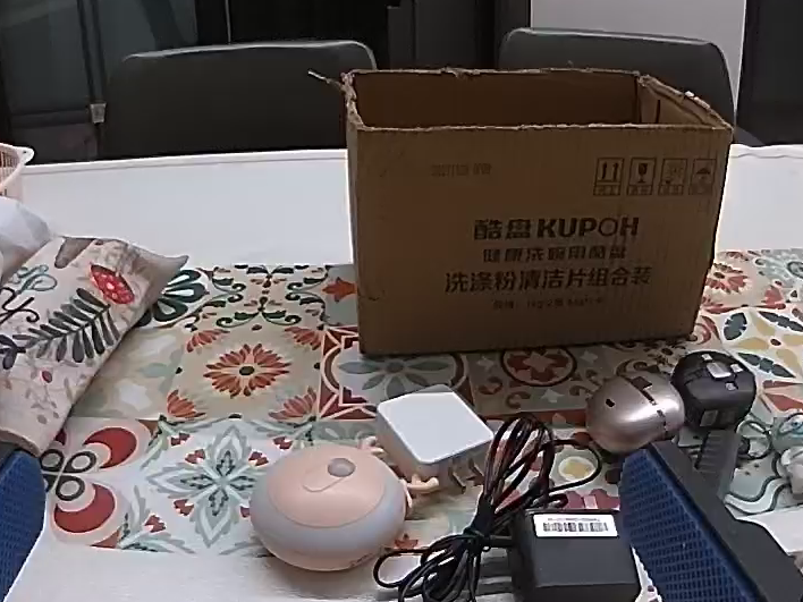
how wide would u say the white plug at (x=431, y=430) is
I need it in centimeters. That'd be about 6 cm.
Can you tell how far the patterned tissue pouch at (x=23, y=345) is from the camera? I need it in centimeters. The patterned tissue pouch at (x=23, y=345) sits about 36 cm away.
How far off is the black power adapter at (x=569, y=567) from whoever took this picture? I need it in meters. It's roughly 0.25 m from the lens.
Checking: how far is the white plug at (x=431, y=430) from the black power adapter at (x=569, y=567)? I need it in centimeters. About 11 cm apart.
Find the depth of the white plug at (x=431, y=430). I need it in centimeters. Roughly 34 cm from the viewpoint.
